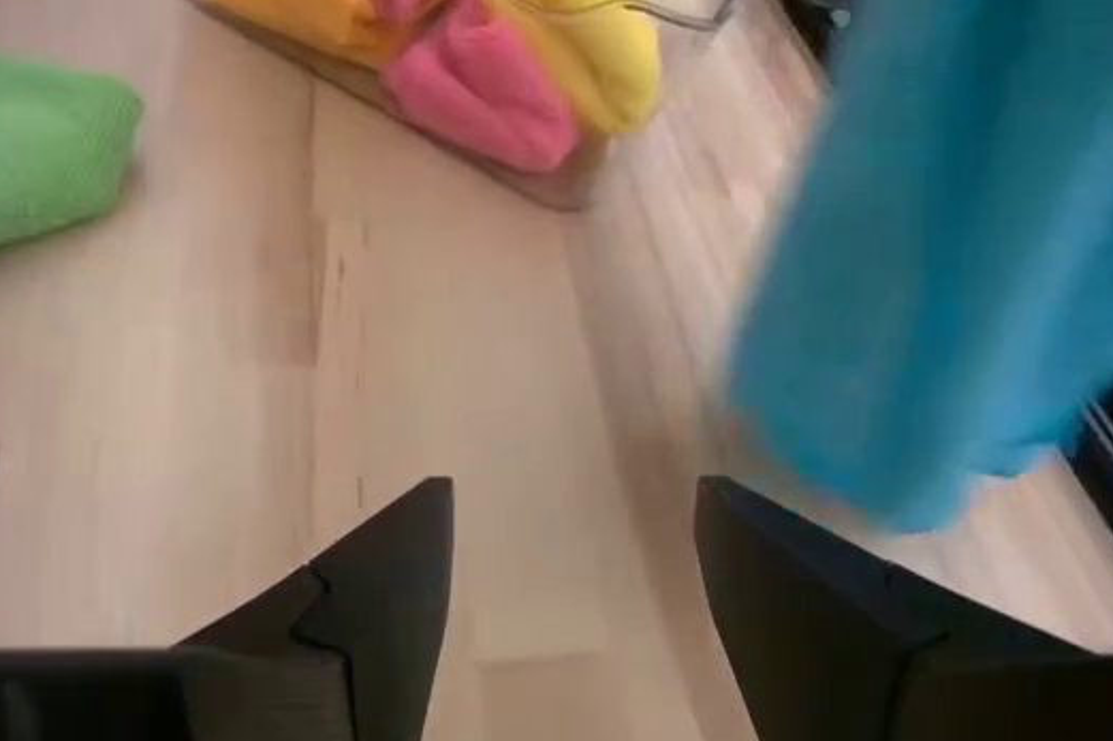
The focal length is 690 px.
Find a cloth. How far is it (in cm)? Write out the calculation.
Location: (466, 80)
Endpoints: (425, 33), (550, 170)
Span in pixels = √((550 − 425)² + (170 − 33)²) = 185 px
Real span ≈ 8.5 cm
Distance from the camera = focal length × real span / span in pixels = 690 × 8.5 / 185 = 31.7 cm
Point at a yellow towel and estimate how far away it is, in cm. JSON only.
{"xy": [594, 41], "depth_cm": 29.7}
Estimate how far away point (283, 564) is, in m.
0.204
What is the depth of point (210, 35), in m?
0.321
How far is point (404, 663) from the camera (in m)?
0.075
